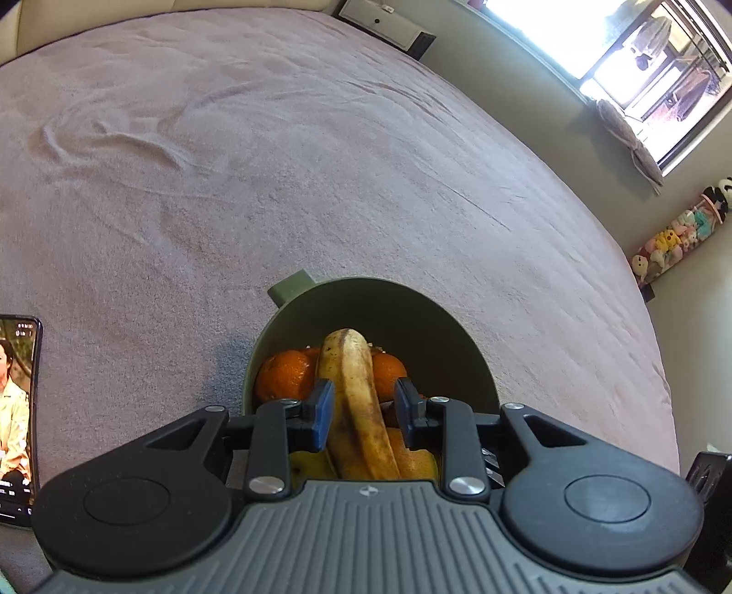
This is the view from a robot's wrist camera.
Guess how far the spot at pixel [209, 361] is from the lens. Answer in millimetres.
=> Close to 234 mm.
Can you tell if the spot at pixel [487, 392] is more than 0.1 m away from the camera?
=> yes
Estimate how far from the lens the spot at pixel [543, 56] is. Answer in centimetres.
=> Somewhere near 146.5 cm.
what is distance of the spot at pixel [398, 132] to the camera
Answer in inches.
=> Depth: 24.5 in.
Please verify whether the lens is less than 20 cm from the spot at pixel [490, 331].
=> no
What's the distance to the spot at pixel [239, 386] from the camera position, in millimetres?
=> It's 237 mm away.
